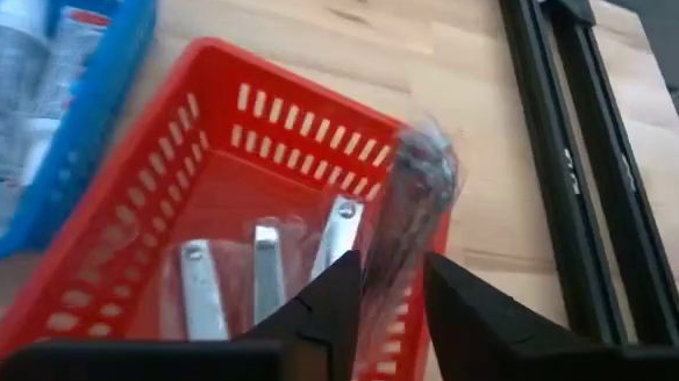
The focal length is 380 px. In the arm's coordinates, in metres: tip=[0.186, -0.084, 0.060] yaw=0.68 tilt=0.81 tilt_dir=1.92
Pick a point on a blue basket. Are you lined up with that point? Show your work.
Blue basket: pixel (54, 193)
Spot straight below the gripper: (329, 302)
Gap right in the picture ~ -0.103 m
Gap up in the picture ~ 0.023 m
Picture right, in the arm's axes = (cos(yaw), sin(yaw)) = (cos(0.68), sin(0.68)) = (0.778, 0.629)
Picture up, in the arm's axes = (-sin(yaw), cos(yaw)) = (-0.629, 0.778)
Move = gap right * picture right + gap up * picture up = -0.103 * (0.778, 0.629) + 0.023 * (-0.629, 0.778) = (-0.095, -0.047) m
New position = tip + move = (0.186, -0.084) + (-0.095, -0.047) = (0.091, -0.131) m
Distance to move = sqrt((-0.095)**2 + (-0.047)**2) = 0.106 m
Lined up (within 0.02 m)? 0.106 >= 0.02, so no
